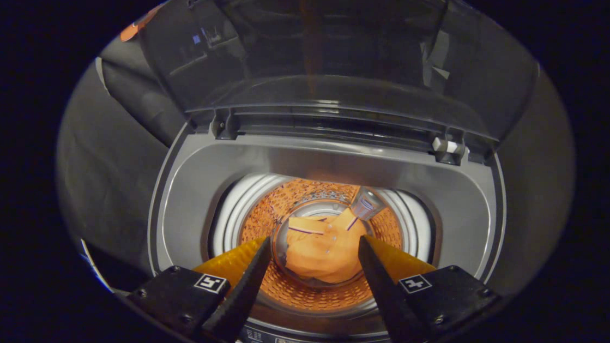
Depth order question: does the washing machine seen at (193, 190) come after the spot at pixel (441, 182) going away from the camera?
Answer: yes
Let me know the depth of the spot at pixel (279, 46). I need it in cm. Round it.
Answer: Depth: 9 cm.
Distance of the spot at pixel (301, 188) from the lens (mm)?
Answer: Roughly 216 mm.
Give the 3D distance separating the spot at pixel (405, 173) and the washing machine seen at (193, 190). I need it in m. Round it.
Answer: Approximately 0.23 m.
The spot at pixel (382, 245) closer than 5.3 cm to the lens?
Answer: no
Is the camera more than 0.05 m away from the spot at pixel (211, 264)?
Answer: yes
